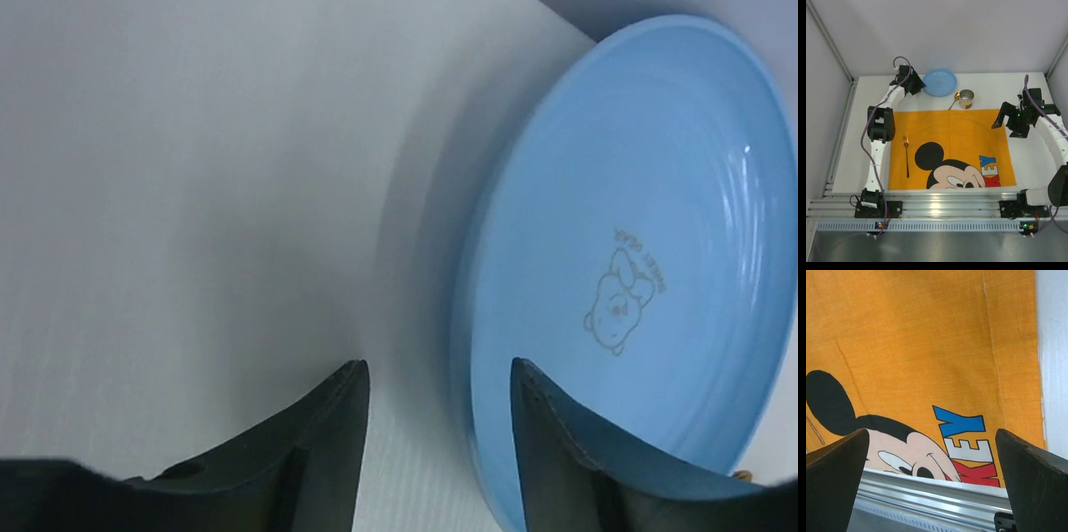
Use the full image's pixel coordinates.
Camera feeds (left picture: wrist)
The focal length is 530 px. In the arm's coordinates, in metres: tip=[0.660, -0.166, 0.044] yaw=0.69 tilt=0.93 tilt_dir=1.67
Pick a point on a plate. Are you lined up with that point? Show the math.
Plate: pixel (642, 264)
Spot straight below the gripper: (410, 363)
Offset right in the picture: about 0.105 m
Offset up in the picture: about 0.026 m
Picture right, in the arm's axes = (cos(yaw), sin(yaw)) = (cos(0.69), sin(0.69)) = (0.771, 0.637)
Picture up, in the arm's axes = (-sin(yaw), cos(yaw)) = (-0.637, 0.771)
Move = offset right * picture right + offset up * picture up = 0.105 * (0.771, 0.637) + 0.026 * (-0.637, 0.771) = (0.064, 0.087) m
Goal = tip + move = (0.660, -0.166) + (0.064, 0.087) = (0.724, -0.079) m
Distance to move = sqrt(0.064^2 + 0.087^2) = 0.108 m
Lined up (within 0.02 m)? 0.108 >= 0.02, so no
